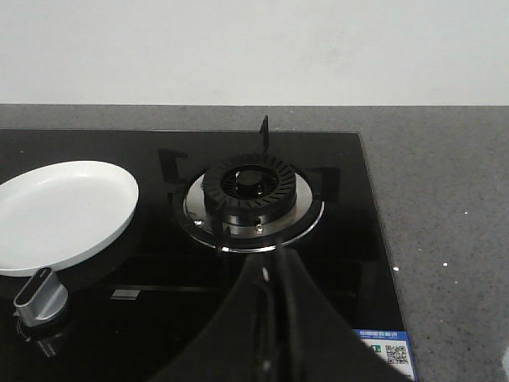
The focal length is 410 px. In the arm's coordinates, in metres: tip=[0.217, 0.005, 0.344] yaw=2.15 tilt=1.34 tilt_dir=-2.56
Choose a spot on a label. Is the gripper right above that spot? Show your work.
Label: pixel (389, 344)
Going straight down, the gripper lands: below the picture
Offset right in the picture ≈ 0.085 m
Offset up in the picture ≈ 0.124 m
Picture right, in the arm's axes = (cos(yaw), sin(yaw)) = (cos(2.15), sin(2.15)) = (-0.547, 0.837)
Picture up, in the arm's axes = (-sin(yaw), cos(yaw)) = (-0.837, -0.547)
Move = offset right × picture right + offset up × picture up = 0.085 × (-0.547, 0.837) + 0.124 × (-0.837, -0.547) = (-0.150, 0.003) m
New position = tip + move = (0.217, 0.005) + (-0.150, 0.003) = (0.067, 0.008) m
Distance to move = √((-0.150)² + 0.003²) = 0.150 m
Lined up (within 0.02 m)? 0.150 ≥ 0.02, so no
